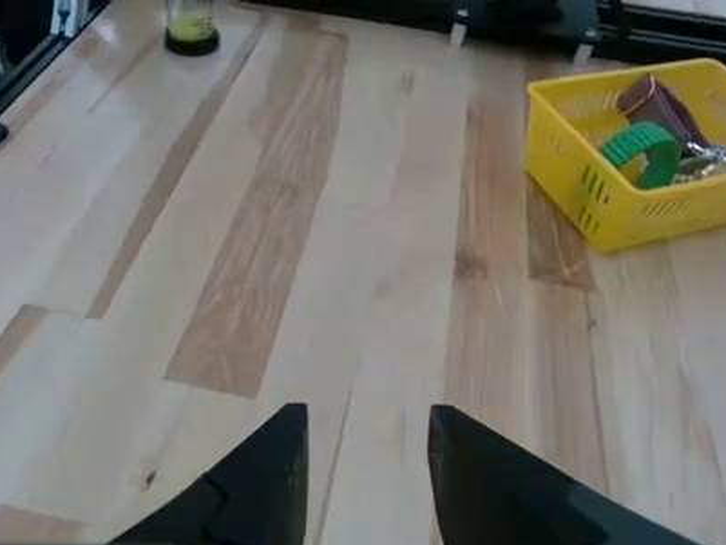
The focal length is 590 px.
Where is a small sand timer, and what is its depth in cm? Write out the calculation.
Position in the image: (191, 33)
Edge pixels: (167, 28), (214, 28)
Size in the image = 214 - 167 = 47 px
Real size ≈ 3.7 cm
Depth = focal length × real size / size in the image = 590 × 3.7 / 47 = 46.4 cm
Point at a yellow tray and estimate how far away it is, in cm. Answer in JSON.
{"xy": [625, 216], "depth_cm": 32.2}
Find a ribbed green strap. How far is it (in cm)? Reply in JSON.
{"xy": [645, 138], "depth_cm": 32.3}
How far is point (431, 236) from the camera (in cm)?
35.8
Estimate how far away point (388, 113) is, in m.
0.438
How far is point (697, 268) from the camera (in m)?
0.355
